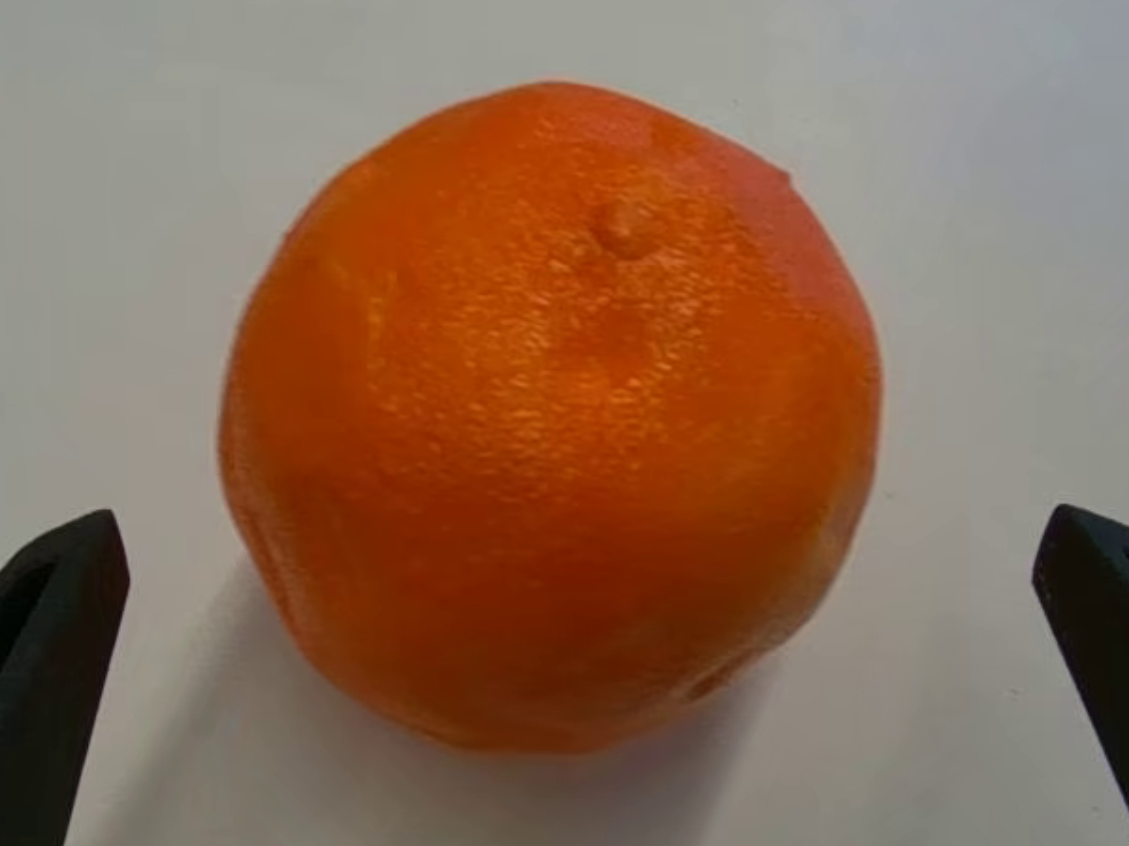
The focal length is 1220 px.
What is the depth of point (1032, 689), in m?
0.180
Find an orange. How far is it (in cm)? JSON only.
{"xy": [550, 405], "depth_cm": 11.1}
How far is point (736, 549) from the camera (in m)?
0.117
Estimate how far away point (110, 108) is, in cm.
21.8
